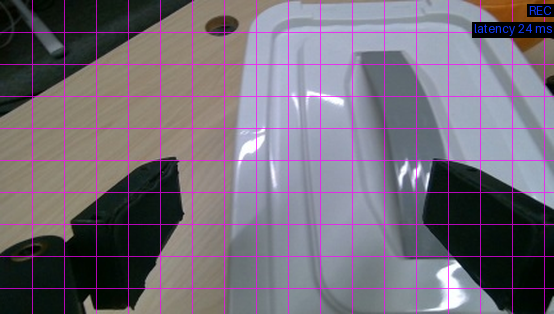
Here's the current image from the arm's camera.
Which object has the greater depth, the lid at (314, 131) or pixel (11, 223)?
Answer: pixel (11, 223)
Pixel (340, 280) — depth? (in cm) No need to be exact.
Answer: around 12 centimetres
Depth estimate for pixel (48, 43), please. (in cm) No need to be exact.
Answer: around 138 centimetres
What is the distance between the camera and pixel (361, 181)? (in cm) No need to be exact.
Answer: around 14 centimetres
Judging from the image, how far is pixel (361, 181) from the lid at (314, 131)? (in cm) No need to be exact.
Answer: around 4 centimetres
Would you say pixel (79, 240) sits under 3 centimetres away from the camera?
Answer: no
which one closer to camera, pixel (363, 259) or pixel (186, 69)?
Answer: pixel (363, 259)
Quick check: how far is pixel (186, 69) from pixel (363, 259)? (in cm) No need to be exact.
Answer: around 34 centimetres
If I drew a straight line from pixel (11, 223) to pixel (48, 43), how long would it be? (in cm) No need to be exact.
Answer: around 154 centimetres
